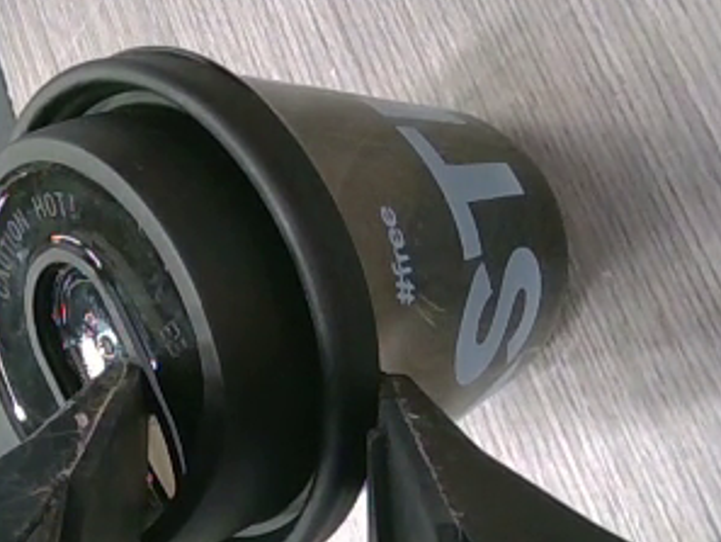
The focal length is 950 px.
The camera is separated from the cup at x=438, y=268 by 6.2 inches.
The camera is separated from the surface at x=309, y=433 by 5.3 inches.
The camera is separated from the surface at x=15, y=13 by 14.3 inches.
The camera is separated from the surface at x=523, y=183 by 7.6 inches.
